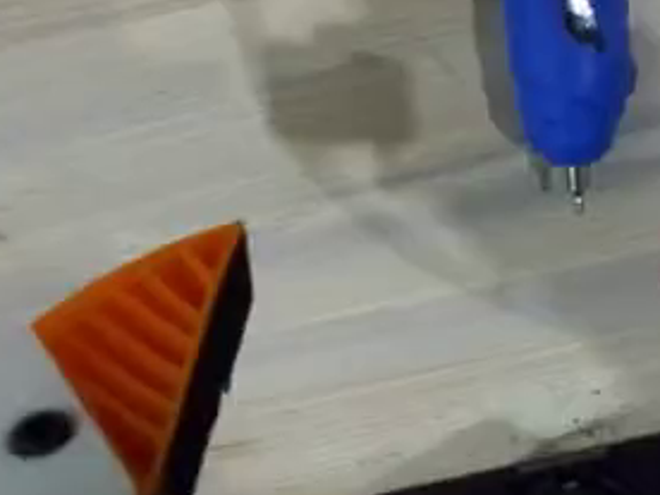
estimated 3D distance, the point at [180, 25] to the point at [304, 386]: 170 mm
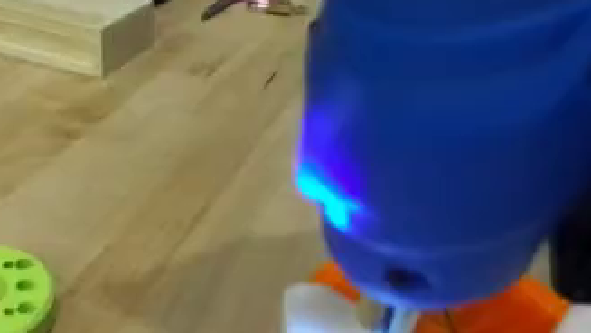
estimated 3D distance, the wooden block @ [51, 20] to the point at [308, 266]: 396 mm
